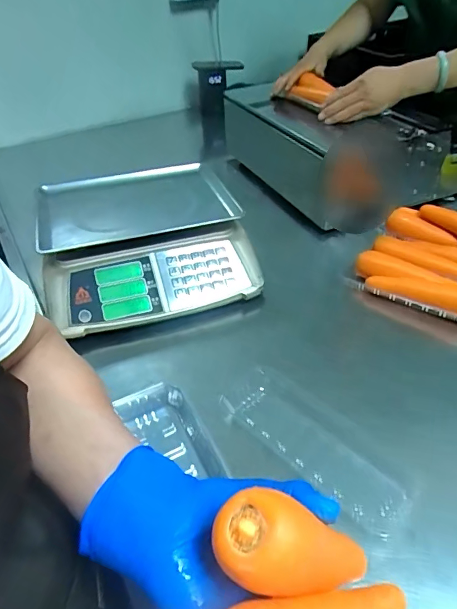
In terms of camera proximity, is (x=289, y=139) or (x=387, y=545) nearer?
(x=387, y=545)

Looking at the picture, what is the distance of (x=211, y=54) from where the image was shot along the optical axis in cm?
135.5

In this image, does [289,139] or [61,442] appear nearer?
[61,442]

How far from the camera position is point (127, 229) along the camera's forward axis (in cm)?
71.8

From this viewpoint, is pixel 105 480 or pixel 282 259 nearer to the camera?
pixel 105 480

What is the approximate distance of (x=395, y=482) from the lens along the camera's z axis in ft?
1.524

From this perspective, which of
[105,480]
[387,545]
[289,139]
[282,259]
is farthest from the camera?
[282,259]

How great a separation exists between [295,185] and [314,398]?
0.666 m

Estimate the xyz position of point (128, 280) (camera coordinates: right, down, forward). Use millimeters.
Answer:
(-158, -38, 670)

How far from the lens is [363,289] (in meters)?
0.725

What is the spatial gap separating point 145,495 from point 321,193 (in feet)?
2.951

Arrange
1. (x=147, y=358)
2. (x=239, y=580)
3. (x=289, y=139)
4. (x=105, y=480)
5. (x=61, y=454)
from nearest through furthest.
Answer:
(x=239, y=580), (x=105, y=480), (x=61, y=454), (x=147, y=358), (x=289, y=139)

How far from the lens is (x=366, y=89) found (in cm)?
75.2

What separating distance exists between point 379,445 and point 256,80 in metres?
1.079

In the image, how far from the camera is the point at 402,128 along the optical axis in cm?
77.7

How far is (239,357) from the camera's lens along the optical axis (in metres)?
0.605

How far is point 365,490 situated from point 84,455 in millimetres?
320

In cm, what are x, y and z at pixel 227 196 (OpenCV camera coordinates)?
(-0.2, -19.0, 75.0)

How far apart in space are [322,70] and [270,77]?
20.9 cm

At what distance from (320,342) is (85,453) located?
1.418ft

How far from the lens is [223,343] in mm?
643

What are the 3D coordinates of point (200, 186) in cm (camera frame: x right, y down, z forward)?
(-5.2, -21.8, 78.3)

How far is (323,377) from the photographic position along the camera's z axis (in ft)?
1.894
